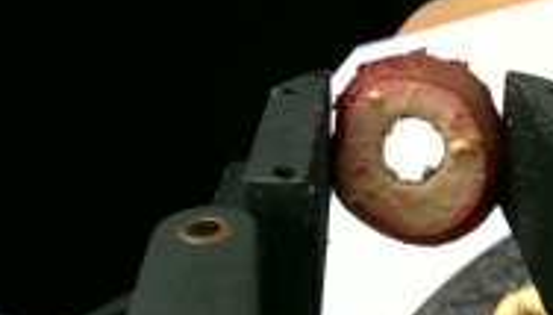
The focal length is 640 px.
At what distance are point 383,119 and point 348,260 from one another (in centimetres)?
27.0

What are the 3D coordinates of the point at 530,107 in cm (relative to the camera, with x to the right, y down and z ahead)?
(3.6, -0.7, 8.5)

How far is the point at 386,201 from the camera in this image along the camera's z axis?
0.09 meters

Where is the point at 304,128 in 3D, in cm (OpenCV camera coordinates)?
(0.4, -0.4, 8.8)

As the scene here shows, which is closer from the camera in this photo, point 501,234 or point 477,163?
point 477,163

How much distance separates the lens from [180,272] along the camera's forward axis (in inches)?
2.58

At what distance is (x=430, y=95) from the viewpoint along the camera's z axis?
0.298ft

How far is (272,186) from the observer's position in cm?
7.5

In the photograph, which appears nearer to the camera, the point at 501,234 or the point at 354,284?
the point at 501,234

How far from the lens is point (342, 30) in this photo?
5.206ft

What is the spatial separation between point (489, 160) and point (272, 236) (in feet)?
0.12

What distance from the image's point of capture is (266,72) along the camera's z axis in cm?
148.9

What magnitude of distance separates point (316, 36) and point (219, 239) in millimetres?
1514

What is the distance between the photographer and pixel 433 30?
0.53 metres

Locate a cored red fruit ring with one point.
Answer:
(419, 148)

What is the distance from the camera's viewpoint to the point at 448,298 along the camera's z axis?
9.55 inches

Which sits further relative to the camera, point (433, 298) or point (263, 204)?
point (433, 298)
